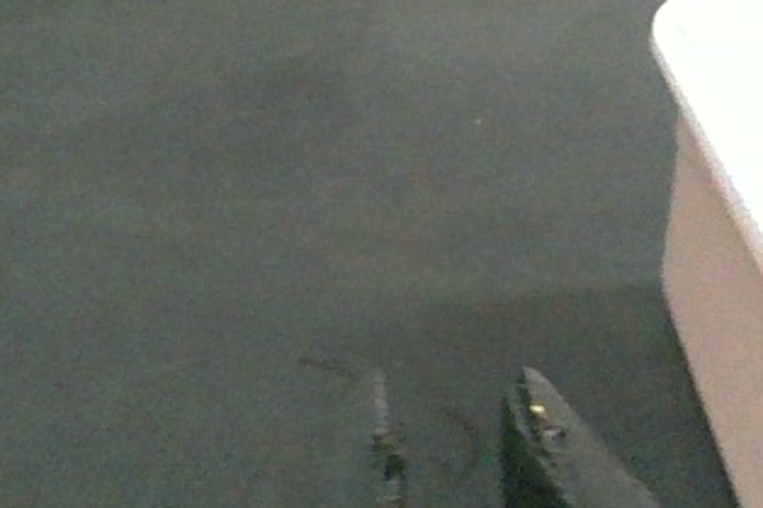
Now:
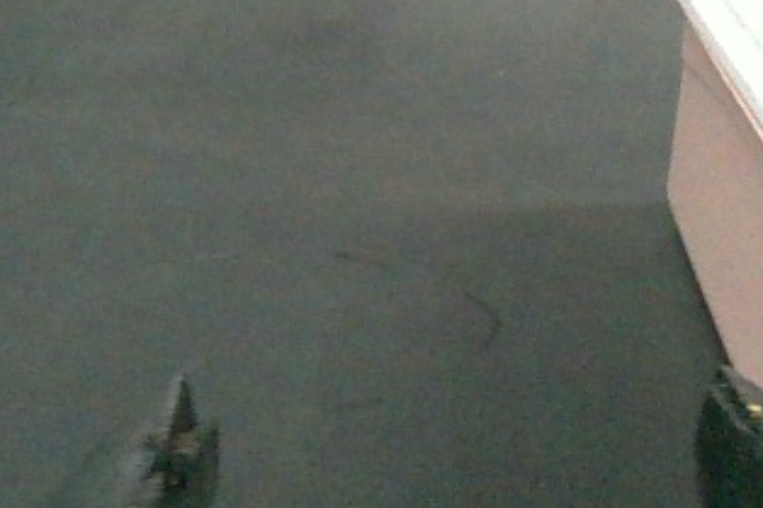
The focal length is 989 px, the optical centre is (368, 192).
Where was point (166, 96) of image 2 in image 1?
[116, 159]
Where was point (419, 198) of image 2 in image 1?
[390, 283]
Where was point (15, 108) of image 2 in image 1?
out of view
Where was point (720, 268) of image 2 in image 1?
[724, 389]
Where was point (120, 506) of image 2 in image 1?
on the gripper
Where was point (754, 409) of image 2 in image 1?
on the gripper
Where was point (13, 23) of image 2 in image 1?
out of view
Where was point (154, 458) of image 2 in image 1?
on the gripper
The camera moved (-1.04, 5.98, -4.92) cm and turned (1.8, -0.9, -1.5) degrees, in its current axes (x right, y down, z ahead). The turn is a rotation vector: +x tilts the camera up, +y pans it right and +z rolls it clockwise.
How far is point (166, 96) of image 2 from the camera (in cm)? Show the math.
Same point in image 1: (116, 159)
Lens distortion: small
Without the rotation = (116, 159) rotated by (-1.8, 0.9, 1.5) degrees = (133, 184)
Parallax in y = 184 - 96 = 88 px
Pixels from centre = 184 - 192 = -8 px
Depth = (focal length * move down - pixels from centre * move ahead) / parallax = (989 * 5.98 - (-8) * (-4.92)) / 88 = (5914.22 - 39.36) / 88 = 5874.86 / 88 = 66.8 cm
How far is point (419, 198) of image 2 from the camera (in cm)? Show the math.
Same point in image 1: (390, 283)
Lens distortion: small
Without the rotation = (390, 283) rotated by (-1.8, 0.9, 1.5) degrees = (403, 315)
Parallax in y = 315 - 198 = 117 px
Pixels from centre = 315 - 192 = 123 px
Depth = (focal length * move down - pixels from centre * move ahead) / parallax = (989 * 5.98 - 123 * (-4.92)) / 117 = (5914.22 - (-605.16)) / 117 = 6519.38 / 117 = 55.7 cm
